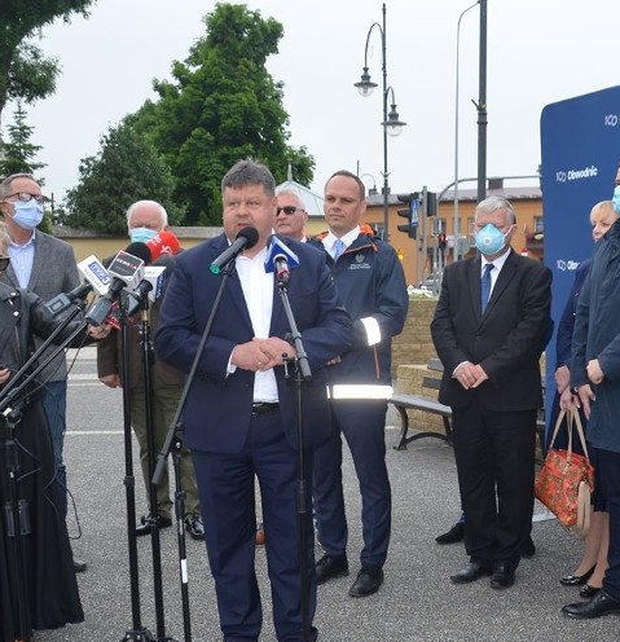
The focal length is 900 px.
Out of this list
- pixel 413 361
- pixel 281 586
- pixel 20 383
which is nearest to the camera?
pixel 20 383

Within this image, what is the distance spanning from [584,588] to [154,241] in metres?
3.12

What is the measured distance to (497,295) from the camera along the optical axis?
513 centimetres

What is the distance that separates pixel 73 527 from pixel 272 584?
8.94ft

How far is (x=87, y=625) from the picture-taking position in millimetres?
4447

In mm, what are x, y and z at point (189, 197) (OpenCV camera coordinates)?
(-5692, -5833, 42732)

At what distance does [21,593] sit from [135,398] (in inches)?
112

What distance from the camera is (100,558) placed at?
5.52m

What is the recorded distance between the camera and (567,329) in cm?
549

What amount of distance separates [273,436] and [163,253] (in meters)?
2.20

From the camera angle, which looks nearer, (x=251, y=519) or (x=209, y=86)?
(x=251, y=519)

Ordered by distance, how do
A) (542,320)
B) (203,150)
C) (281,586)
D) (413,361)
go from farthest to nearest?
(203,150) > (413,361) > (542,320) > (281,586)

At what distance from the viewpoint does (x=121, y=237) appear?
28962 millimetres

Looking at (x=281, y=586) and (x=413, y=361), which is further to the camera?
(x=413, y=361)

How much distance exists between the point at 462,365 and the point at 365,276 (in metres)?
0.73

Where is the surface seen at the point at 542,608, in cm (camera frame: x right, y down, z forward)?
(120, 149, 467)

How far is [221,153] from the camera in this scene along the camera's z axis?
42.3 m

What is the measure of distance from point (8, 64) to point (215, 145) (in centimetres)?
1126

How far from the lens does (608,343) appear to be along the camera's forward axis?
4430 millimetres

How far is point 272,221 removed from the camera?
12.8ft

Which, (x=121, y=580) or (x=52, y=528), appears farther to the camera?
(x=121, y=580)

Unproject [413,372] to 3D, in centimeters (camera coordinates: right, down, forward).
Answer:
(109, 54, 959)

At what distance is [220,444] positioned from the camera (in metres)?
3.82
